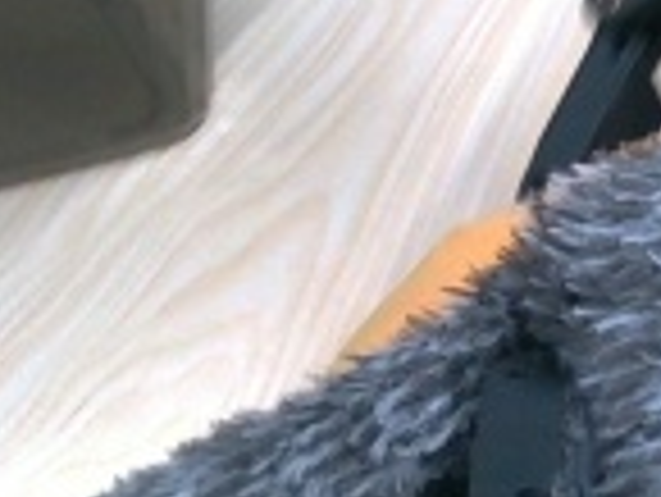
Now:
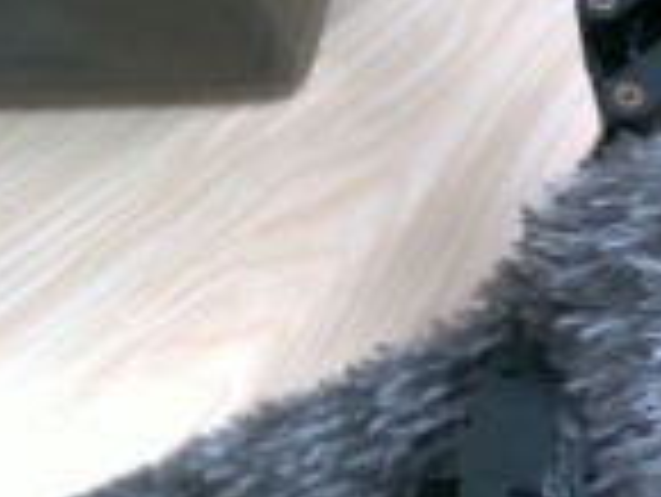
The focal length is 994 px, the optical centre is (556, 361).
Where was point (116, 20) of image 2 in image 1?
out of view
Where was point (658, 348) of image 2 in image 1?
moved
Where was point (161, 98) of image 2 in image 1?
[48, 168]
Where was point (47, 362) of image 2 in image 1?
out of view
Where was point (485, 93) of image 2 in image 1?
[415, 79]
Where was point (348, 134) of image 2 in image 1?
[261, 165]
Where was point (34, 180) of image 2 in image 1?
out of view
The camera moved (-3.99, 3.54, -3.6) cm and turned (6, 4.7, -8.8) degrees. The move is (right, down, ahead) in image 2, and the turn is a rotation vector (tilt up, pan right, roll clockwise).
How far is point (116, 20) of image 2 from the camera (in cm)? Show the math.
In image 1: out of view, so can't triangulate
Depth ≈ 30.2 cm
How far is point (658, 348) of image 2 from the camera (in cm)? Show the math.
In image 1: it moved, so can't triangulate
Depth ≈ 9.8 cm
